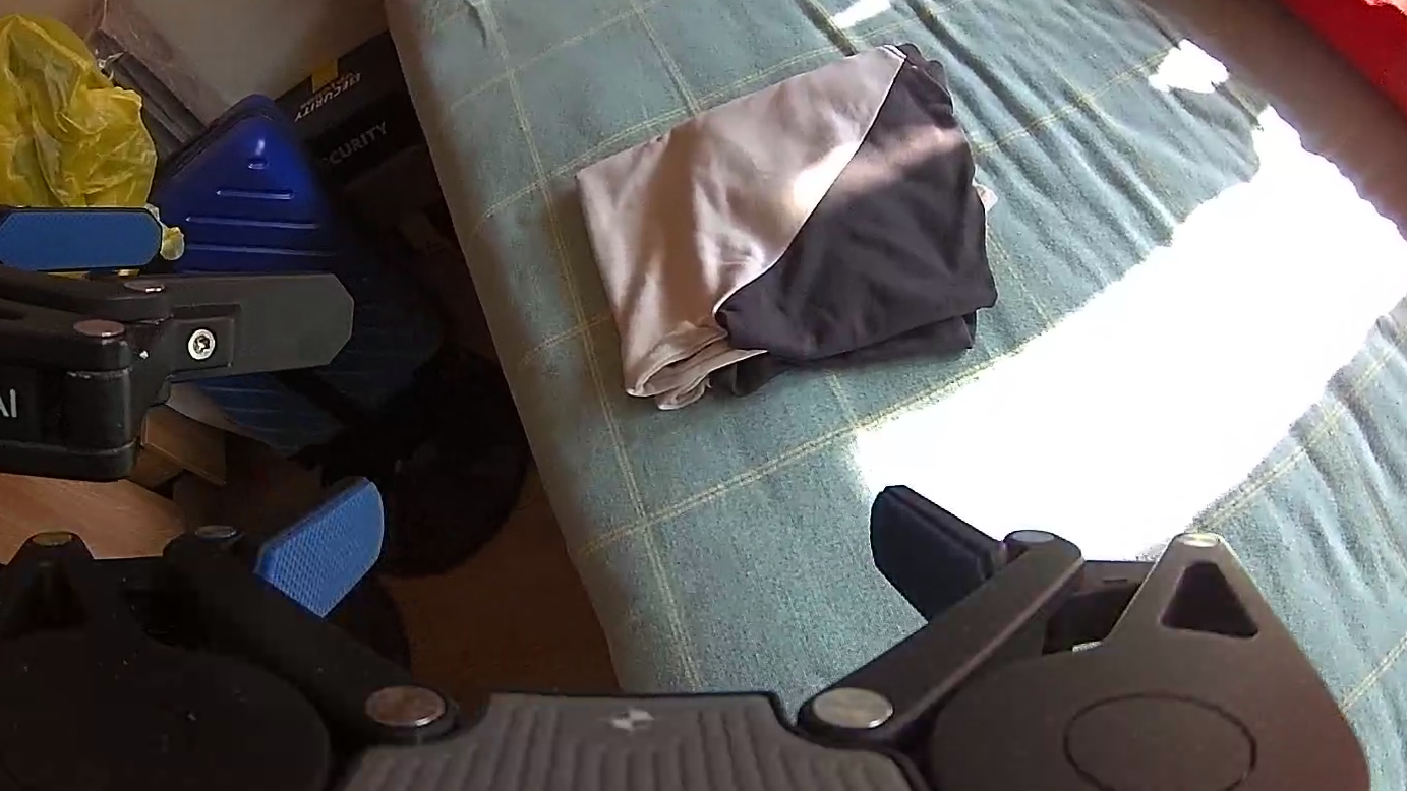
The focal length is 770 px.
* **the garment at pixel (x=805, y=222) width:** 27.6 cm
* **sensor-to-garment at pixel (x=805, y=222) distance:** 50.5 cm
